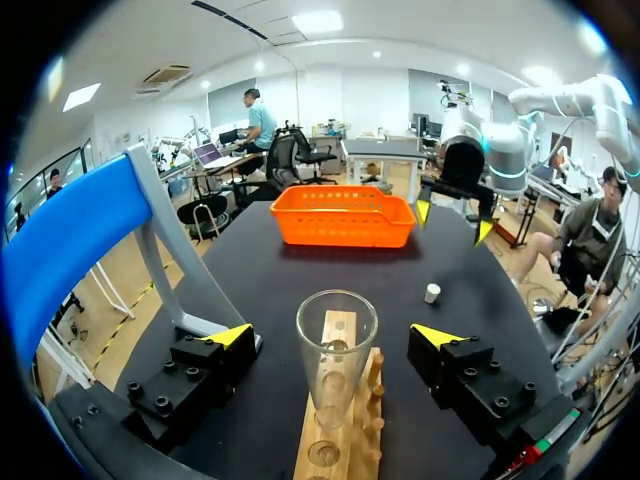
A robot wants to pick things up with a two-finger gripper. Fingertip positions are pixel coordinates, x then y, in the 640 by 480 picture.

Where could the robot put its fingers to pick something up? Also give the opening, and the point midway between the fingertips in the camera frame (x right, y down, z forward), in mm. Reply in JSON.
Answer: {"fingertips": [[419, 293], [441, 302]], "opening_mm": 42, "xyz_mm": [161, 77, 308]}

